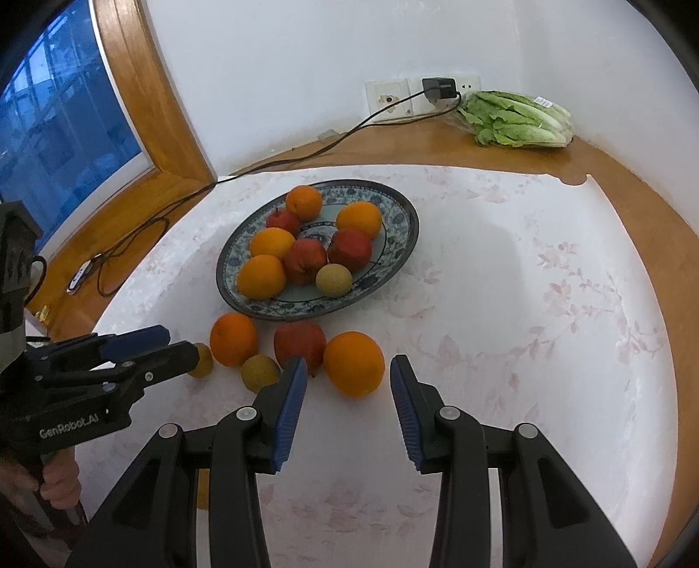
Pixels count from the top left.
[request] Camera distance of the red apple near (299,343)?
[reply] Approx. 14.1cm.
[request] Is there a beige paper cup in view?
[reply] No.
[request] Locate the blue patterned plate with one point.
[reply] (402,236)
